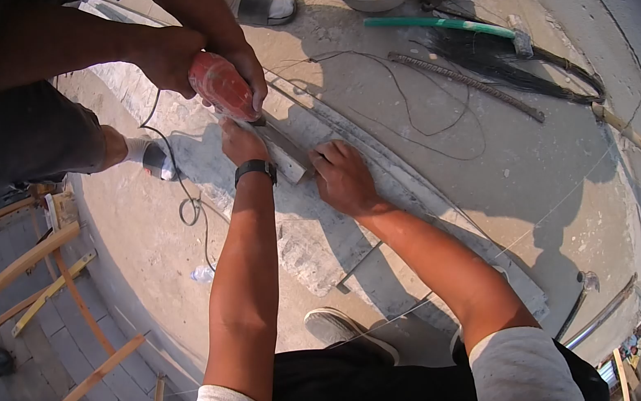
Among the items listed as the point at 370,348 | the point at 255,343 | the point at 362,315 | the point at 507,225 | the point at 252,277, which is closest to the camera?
the point at 255,343

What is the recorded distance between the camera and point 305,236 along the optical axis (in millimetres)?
516

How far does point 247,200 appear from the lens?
0.35 meters

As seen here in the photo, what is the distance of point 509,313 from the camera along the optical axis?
18.6cm

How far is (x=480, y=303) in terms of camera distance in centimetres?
22.1

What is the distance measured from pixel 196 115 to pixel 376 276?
55.6cm

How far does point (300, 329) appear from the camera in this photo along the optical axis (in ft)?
2.14

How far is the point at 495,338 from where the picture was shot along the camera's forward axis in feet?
0.58

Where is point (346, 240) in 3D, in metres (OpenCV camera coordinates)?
(0.051, 0.079, 0.492)

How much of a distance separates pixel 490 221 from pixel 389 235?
0.905 ft

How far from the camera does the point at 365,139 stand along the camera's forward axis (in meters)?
0.48

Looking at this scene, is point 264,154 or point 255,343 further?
point 264,154

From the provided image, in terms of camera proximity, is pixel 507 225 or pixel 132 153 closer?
pixel 507 225

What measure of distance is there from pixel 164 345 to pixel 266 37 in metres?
1.37

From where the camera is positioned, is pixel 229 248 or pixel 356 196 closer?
pixel 229 248

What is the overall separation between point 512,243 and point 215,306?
58.0cm

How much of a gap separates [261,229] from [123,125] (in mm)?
814

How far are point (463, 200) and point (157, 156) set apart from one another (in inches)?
30.80

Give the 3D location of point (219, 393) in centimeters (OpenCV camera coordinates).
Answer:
(-10.5, 19.4, 18.6)

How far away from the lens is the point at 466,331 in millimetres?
224

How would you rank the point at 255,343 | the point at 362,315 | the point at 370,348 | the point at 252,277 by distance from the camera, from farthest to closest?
the point at 362,315
the point at 370,348
the point at 252,277
the point at 255,343

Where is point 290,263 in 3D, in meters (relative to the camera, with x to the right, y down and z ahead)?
(-0.066, 0.137, 0.539)

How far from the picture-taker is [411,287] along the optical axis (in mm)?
482
